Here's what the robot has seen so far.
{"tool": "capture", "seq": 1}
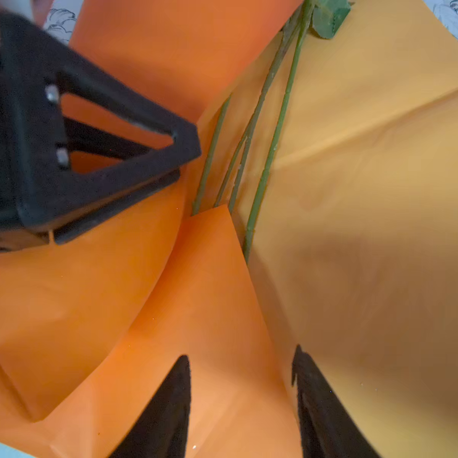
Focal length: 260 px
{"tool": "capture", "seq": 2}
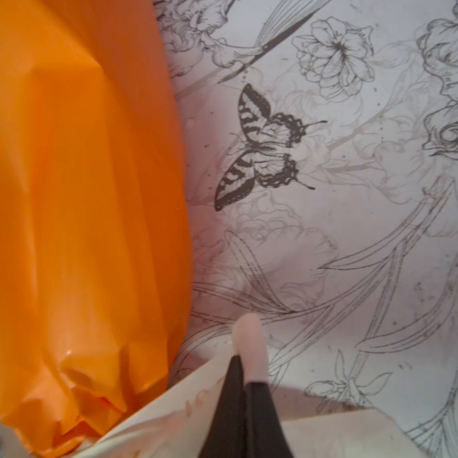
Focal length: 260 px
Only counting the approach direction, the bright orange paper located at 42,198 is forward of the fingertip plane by 1.4 inches.
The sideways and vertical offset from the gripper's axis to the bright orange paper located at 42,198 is 3.1 inches to the left and 1.9 inches up.
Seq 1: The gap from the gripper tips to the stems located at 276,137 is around 7.0 inches.
